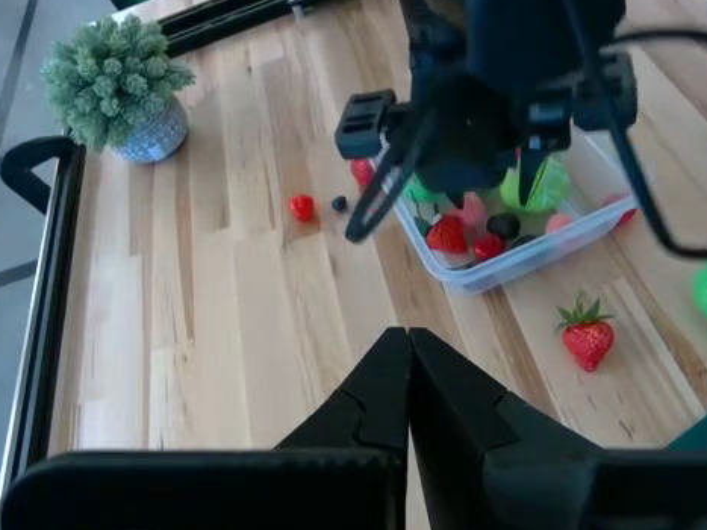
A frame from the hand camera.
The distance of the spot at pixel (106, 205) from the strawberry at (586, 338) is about 514 mm.
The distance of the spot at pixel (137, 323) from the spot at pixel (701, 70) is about 580 mm.
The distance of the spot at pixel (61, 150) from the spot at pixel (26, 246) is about 1666 mm.
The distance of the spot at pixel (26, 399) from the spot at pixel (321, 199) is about 319 mm.
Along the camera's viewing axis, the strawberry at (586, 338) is 324 mm out.
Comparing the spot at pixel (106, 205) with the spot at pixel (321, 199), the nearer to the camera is the spot at pixel (321, 199).
